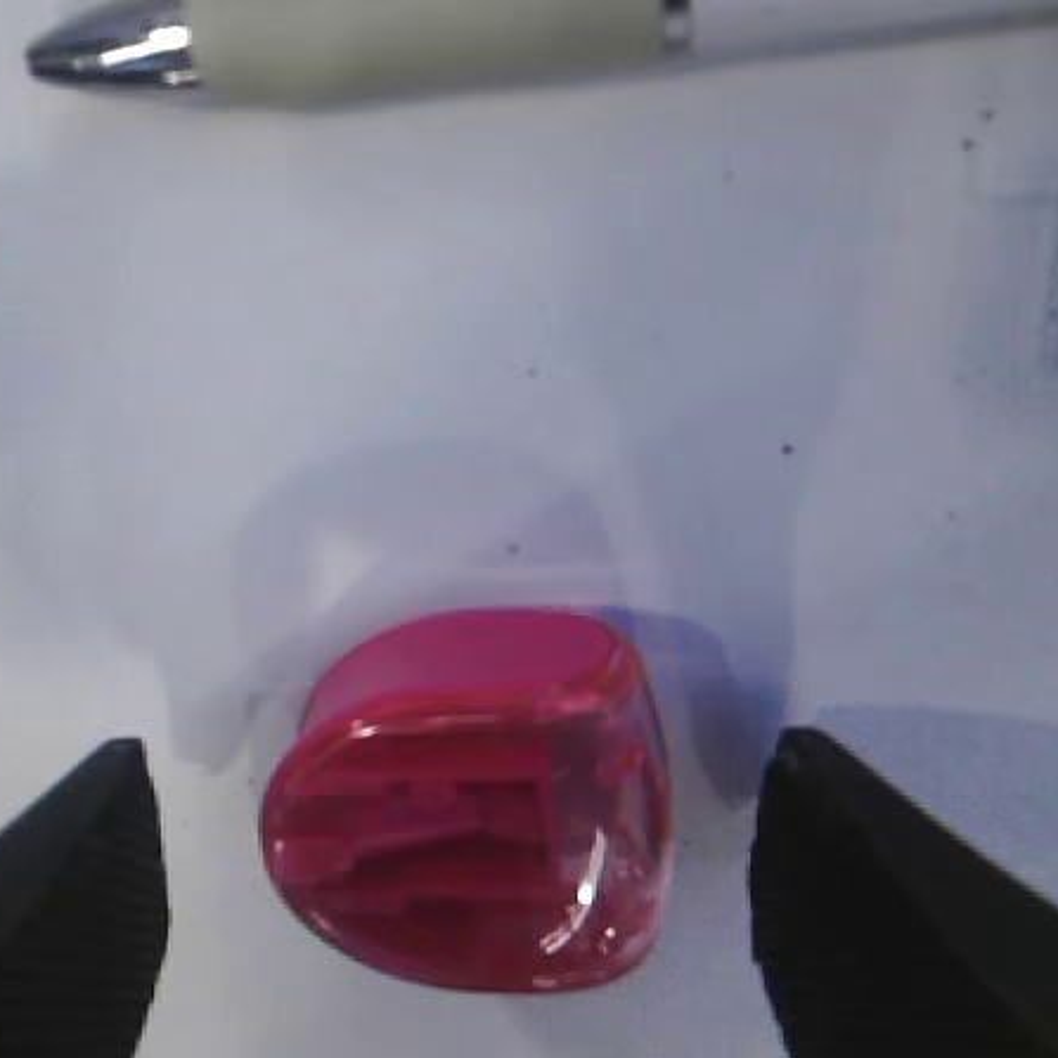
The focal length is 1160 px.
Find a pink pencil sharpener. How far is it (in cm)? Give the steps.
Position in the image: (469, 798)
Edges: (261, 801), (673, 801)
Apparent size = 673 - 261 = 412 px
True size ≈ 4.1 cm
Distance = focal length × true size / apparent size = 1160 × 4.1 / 412 = 11.5 cm
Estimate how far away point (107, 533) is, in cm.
12.6
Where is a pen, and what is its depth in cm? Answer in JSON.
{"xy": [413, 39], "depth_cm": 9.5}
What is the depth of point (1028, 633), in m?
0.116
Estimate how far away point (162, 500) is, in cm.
12.3
